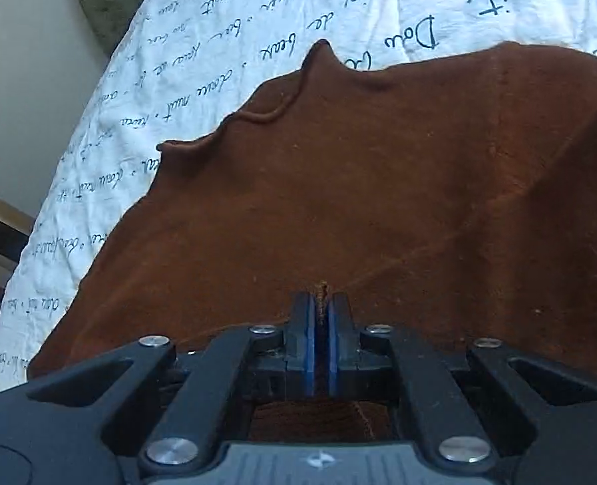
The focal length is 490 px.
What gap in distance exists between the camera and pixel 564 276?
5.10 inches

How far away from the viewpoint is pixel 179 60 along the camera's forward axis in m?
0.477

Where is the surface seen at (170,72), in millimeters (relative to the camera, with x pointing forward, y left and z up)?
(472, 131, 169)

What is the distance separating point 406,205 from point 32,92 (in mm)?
1114

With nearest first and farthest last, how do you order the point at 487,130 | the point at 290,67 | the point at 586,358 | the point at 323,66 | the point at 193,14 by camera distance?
the point at 586,358 < the point at 487,130 < the point at 323,66 < the point at 290,67 < the point at 193,14

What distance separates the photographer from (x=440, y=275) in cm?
17.1

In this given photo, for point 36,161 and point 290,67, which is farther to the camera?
point 36,161

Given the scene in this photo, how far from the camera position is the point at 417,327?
0.170 m

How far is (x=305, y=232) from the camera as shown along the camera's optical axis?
0.236 m

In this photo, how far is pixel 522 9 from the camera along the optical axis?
0.663ft

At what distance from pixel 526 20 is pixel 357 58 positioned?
0.353 ft

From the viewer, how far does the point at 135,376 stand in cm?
7.9

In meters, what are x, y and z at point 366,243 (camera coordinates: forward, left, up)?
(0.208, -0.028, -0.001)

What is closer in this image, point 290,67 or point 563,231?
point 563,231

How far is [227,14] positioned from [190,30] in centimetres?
6.4

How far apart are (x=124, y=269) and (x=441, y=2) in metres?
0.278

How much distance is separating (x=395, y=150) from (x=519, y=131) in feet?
0.206

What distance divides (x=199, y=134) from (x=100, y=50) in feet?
2.757

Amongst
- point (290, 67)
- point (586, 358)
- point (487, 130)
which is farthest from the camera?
point (290, 67)

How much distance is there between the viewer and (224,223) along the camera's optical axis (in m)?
0.288

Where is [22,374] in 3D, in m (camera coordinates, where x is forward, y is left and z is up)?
(0.439, 0.278, -0.140)

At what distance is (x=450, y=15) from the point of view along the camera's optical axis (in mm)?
234

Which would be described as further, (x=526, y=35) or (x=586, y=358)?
(x=526, y=35)
